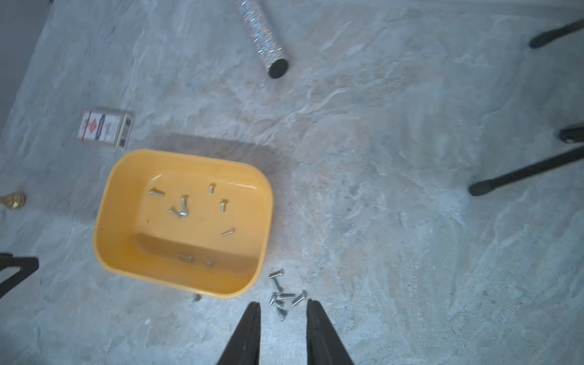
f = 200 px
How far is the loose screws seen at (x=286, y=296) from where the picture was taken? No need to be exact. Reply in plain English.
From the viewpoint of this photo, the loose screws seen at (x=286, y=296) are 0.31 m away.

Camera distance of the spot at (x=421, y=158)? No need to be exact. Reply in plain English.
Along the camera's viewing axis, the spot at (x=421, y=158) is 0.32 m out.

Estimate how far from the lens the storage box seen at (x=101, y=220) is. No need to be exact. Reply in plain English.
Seen from the camera, the storage box seen at (x=101, y=220) lies at a depth of 0.31 m.

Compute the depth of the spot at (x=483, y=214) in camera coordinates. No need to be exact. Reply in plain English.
The image puts the spot at (x=483, y=214) at a depth of 0.30 m.

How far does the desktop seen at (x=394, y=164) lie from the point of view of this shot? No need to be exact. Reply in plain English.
The depth of the desktop seen at (x=394, y=164) is 0.32 m.

